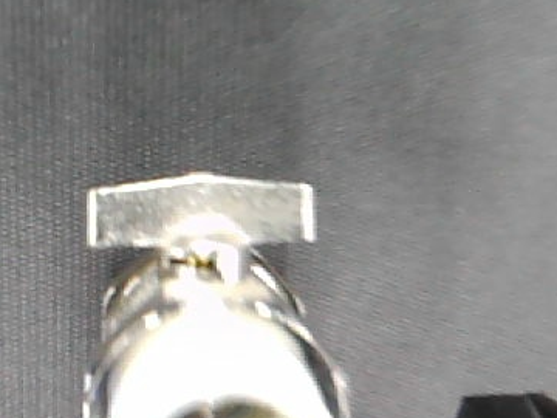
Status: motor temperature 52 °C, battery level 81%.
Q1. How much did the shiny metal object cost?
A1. I can't tell its price.

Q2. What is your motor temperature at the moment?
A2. 52 °C.

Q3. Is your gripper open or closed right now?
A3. I can't tell from this view whether my gripper is open or closed.

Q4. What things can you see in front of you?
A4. I see a shiny metal object with a flat crosspiece, a grey textured surface, and part of something black at the edge.

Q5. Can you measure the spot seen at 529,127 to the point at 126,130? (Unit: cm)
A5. 11

